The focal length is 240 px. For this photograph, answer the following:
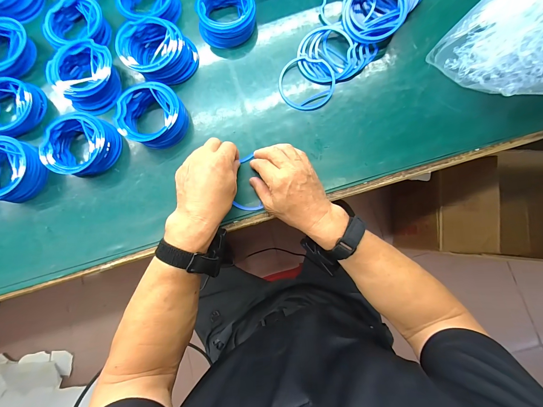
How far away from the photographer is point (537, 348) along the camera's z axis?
3.418 feet

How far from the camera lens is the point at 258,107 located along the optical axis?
410 millimetres

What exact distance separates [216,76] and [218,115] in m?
0.072

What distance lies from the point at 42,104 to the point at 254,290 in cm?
54.2

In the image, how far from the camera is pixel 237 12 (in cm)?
44.3

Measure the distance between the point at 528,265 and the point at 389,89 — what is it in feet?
5.279

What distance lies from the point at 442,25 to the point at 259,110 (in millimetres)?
343

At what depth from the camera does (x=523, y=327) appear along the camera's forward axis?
3.493 ft

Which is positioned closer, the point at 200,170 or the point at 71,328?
the point at 200,170

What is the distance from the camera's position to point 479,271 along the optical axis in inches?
45.81

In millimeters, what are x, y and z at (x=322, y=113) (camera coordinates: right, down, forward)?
(85, -150, 404)

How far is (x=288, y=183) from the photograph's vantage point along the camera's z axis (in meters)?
0.323

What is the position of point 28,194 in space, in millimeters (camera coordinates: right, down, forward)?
(-390, -15, 389)

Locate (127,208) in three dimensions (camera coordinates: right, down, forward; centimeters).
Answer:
(-23.1, 0.8, 38.8)

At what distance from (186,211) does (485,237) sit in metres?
0.823

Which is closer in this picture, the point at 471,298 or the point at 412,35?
the point at 412,35

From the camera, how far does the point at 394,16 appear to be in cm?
39.8

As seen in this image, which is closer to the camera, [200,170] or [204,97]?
[200,170]

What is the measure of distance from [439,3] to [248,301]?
26.97 inches

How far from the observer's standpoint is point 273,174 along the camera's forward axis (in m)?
0.329

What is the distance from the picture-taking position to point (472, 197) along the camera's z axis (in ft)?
2.363

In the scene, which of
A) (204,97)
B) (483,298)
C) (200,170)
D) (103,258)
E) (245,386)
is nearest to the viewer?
(245,386)

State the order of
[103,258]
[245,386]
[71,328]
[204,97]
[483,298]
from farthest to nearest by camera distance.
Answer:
[483,298] → [71,328] → [204,97] → [103,258] → [245,386]
